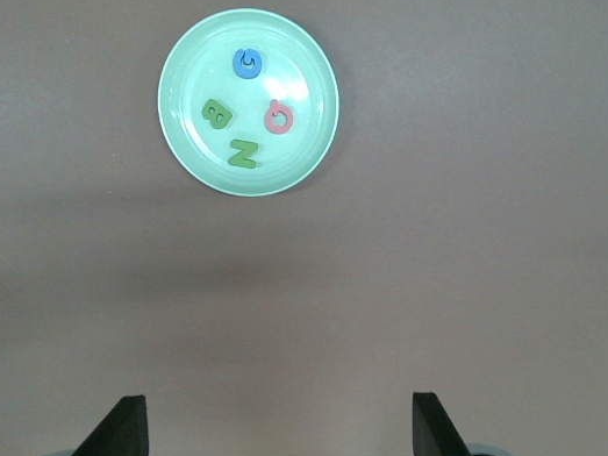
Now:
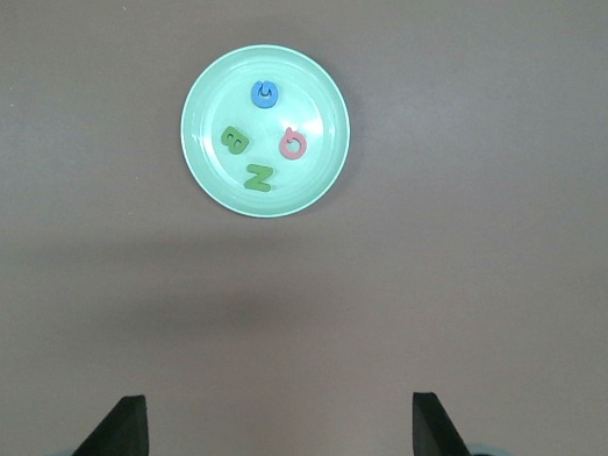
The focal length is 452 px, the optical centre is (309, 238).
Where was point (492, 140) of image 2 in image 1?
[490, 111]
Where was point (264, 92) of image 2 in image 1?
[247, 61]
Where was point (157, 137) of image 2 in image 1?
[134, 112]
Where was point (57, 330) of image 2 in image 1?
[40, 314]
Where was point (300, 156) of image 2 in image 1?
[287, 130]
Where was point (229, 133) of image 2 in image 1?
[210, 106]
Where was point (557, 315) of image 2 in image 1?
[552, 292]
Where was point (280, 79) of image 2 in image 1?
[264, 47]
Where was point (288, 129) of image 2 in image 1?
[273, 101]
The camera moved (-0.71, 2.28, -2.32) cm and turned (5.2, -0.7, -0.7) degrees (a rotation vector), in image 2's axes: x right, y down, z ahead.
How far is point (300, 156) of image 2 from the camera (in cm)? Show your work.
Match in image 1: (287, 130)
Lens distortion: small
With the camera's turn undone = (287, 130) rotated by (-5.2, 0.7, 0.7) degrees = (294, 172)
Shift in y = 172 - 156 = 16 px
Pixels from centre = 172 - 238 = -66 px
Depth = (focal length * move down - pixels from centre * move ahead) / shift = (452 * 2.28 - (-66) * (-2.32)) / 16 = (1030.56 - 153.12) / 16 = 877.44 / 16 = 54.8 cm
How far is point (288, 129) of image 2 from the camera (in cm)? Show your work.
Match in image 1: (273, 101)
Lens distortion: small
With the camera's turn undone = (273, 101) rotated by (-5.2, 0.7, 0.7) degrees = (281, 144)
Shift in y = 144 - 129 = 15 px
Pixels from centre = 144 - 238 = -94 px
Depth = (focal length * move down - pixels from centre * move ahead) / shift = (452 * 2.28 - (-94) * (-2.32)) / 15 = (1030.56 - 218.08) / 15 = 812.48 / 15 = 54.2 cm
